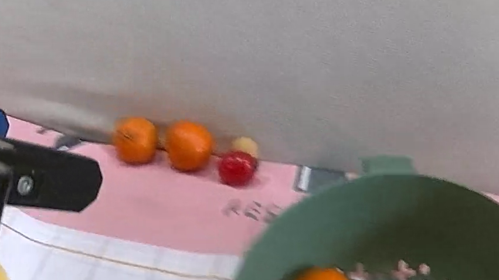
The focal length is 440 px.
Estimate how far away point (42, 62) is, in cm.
43.3
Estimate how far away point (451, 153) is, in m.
0.374
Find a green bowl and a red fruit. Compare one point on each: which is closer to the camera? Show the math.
Green bowl: pixel (389, 215), depth: about 28.8 cm
Red fruit: pixel (236, 166), depth: about 38.6 cm
Comparison: 28.8 < 38.6
Closer: green bowl
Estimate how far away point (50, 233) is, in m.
0.354
